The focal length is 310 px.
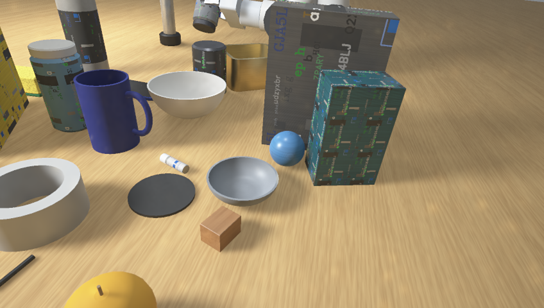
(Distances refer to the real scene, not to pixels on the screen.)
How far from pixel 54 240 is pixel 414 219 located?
445mm

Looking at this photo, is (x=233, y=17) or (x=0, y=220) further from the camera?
(x=233, y=17)

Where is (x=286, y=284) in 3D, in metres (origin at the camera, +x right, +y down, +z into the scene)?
(0.015, 0.137, 0.326)

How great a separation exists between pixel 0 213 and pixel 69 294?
0.110m

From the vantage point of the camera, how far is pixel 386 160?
54.2 cm

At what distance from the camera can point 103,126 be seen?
18.35 inches

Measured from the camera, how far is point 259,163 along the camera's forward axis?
462 mm

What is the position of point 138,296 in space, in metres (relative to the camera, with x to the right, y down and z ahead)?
(-0.105, 0.111, 0.243)

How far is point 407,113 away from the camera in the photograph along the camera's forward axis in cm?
71.6

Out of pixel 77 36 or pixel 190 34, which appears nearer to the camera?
pixel 77 36

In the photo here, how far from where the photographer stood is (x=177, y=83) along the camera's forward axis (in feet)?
2.172

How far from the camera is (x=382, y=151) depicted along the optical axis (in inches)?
17.53

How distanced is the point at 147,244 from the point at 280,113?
282 mm

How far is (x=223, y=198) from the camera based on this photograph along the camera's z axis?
390mm

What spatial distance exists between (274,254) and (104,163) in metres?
0.301

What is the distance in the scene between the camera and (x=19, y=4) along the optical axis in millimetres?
1379

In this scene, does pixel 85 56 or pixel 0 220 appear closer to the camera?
pixel 0 220
